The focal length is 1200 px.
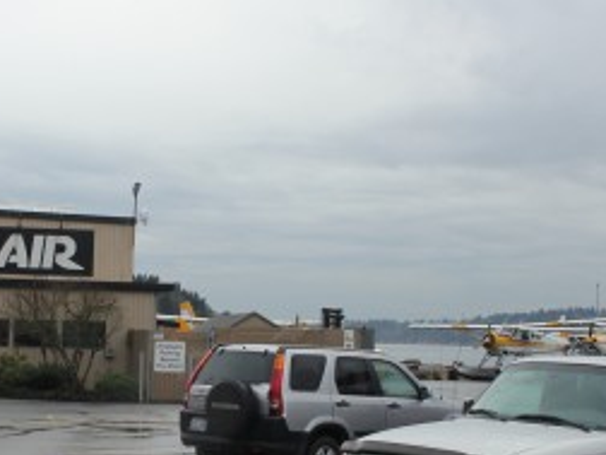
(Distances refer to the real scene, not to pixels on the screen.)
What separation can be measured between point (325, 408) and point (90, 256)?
1014 inches

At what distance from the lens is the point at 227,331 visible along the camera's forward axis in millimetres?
46131

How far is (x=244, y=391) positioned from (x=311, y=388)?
3.08 feet

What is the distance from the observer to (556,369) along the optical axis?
34.3ft

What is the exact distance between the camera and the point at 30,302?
36.6m

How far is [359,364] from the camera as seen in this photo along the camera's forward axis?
16.0 m

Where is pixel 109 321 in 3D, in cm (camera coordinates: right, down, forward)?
(-623, 301, 3806)

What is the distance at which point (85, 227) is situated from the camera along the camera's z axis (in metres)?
40.2

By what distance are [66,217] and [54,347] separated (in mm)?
5354

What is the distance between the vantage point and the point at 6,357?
36.4 m

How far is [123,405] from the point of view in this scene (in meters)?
34.2

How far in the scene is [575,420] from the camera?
32.2 feet

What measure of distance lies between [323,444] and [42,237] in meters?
25.9

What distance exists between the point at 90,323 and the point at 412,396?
21.8m

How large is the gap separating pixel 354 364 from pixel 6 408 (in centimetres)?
1699

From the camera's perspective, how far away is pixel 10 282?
3777 cm

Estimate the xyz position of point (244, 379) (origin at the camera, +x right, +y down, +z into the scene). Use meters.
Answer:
(-0.77, 1.99, 15.60)

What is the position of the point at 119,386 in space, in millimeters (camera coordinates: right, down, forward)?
(-5543, 4784, 35571)
